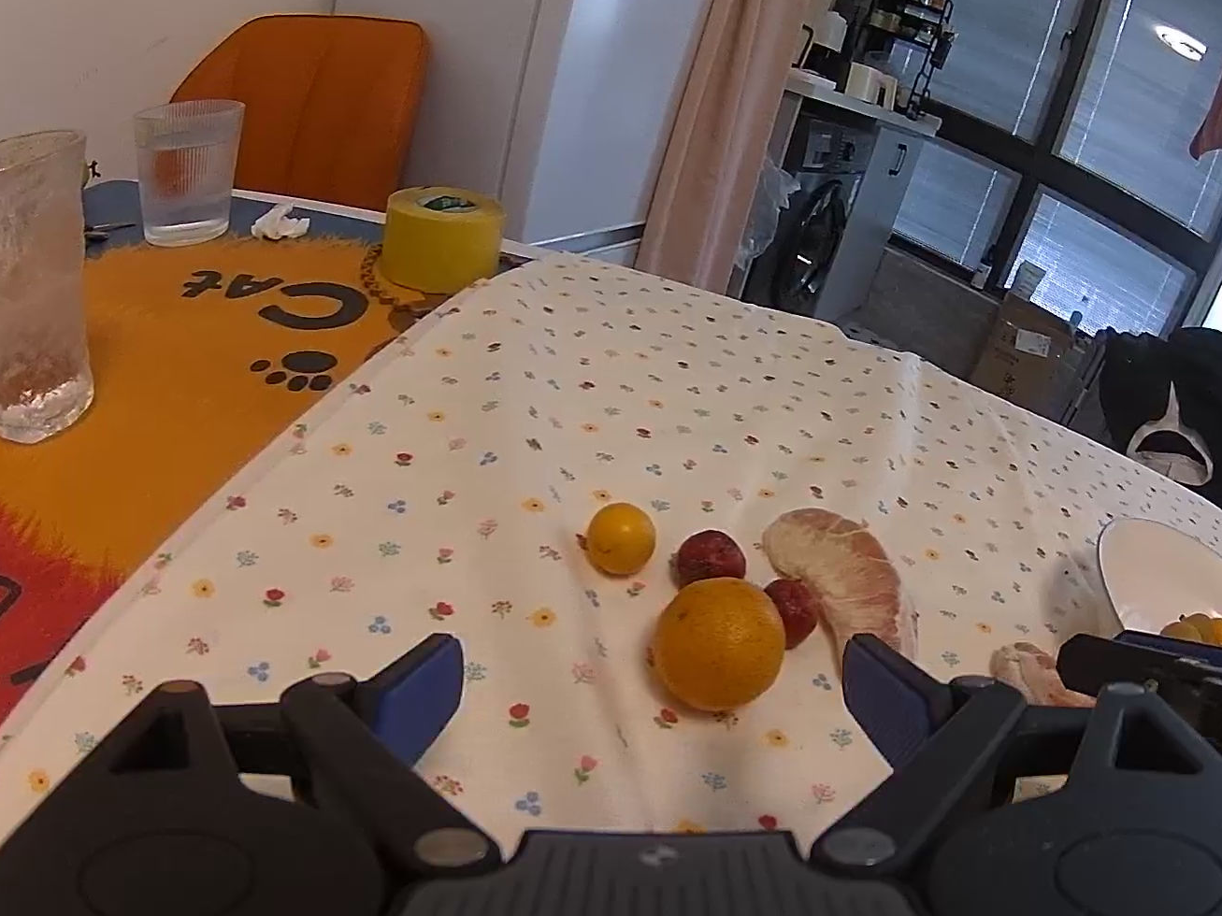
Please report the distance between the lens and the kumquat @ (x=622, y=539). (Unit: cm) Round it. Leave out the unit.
25
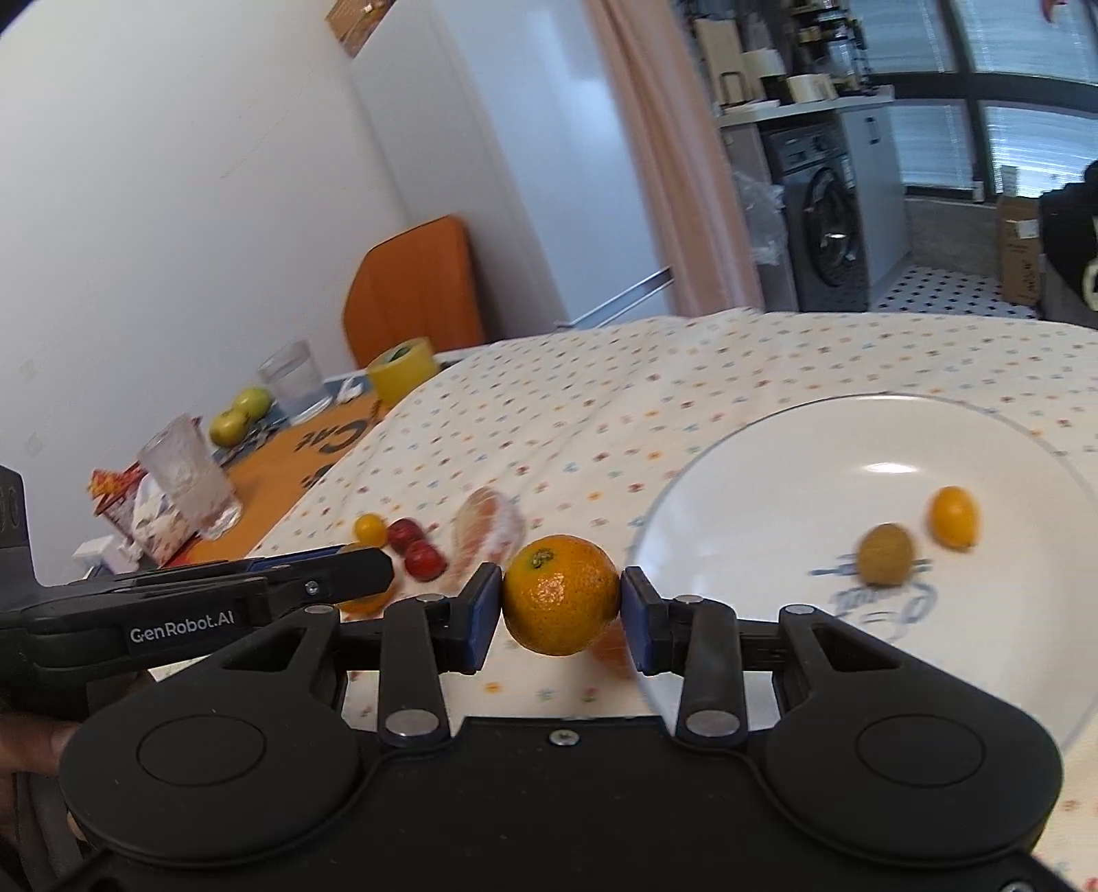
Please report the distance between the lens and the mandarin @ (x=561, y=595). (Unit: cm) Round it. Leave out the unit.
12
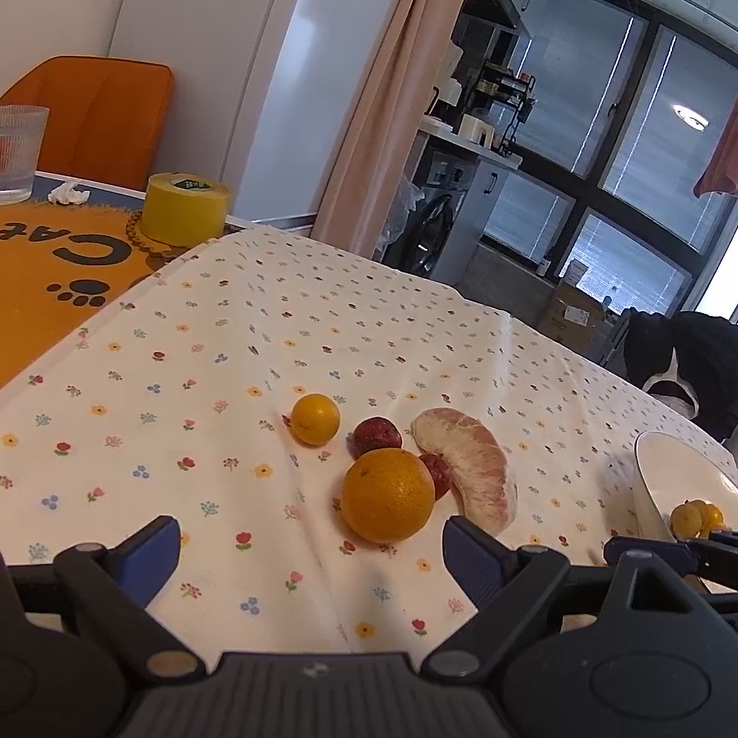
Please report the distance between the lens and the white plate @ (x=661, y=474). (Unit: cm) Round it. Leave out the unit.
31
